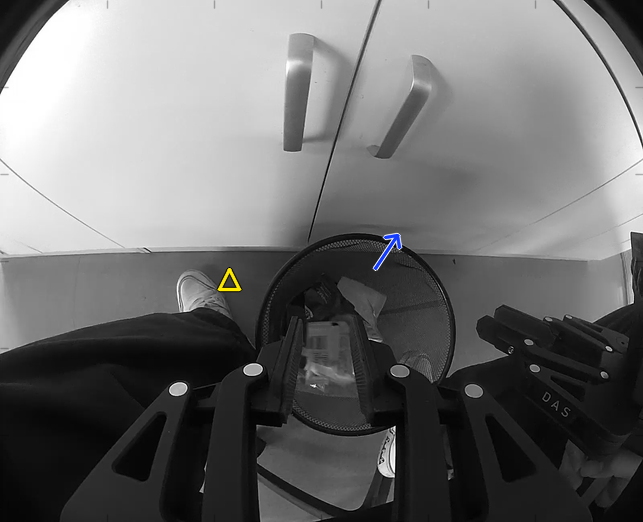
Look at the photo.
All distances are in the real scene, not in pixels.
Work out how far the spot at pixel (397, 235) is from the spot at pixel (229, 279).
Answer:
31.8 cm
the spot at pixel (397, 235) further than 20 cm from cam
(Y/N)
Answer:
Y
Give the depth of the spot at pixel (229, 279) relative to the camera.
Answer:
45.5 cm
